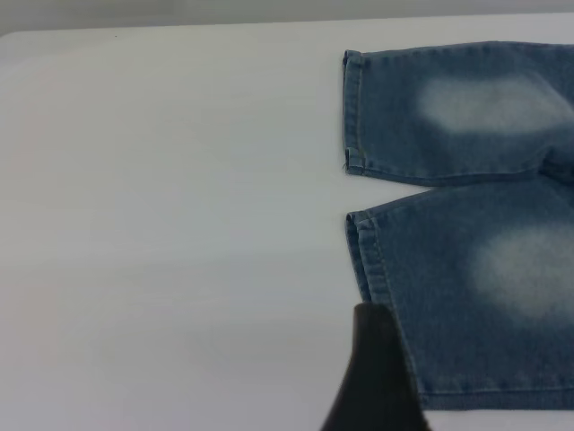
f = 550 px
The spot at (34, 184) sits 55.4 centimeters from the camera.
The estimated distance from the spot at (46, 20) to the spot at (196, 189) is 37.2 centimeters.
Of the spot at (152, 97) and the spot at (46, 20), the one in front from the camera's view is the spot at (152, 97).
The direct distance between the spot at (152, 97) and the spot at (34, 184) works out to 16.3 centimeters.
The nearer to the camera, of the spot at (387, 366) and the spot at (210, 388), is the spot at (387, 366).
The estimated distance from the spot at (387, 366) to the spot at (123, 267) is 43.2 centimeters.
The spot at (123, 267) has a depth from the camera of 49.4 centimeters.
